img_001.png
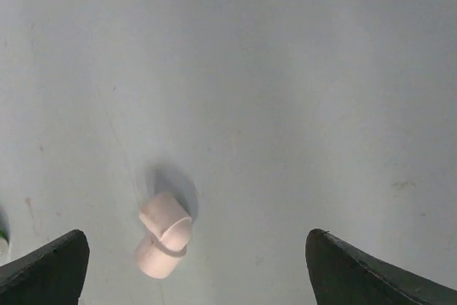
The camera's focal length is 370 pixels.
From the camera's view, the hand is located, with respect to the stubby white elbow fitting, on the right.
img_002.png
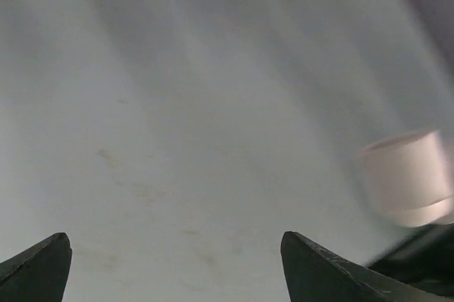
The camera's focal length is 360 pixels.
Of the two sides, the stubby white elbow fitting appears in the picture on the right.
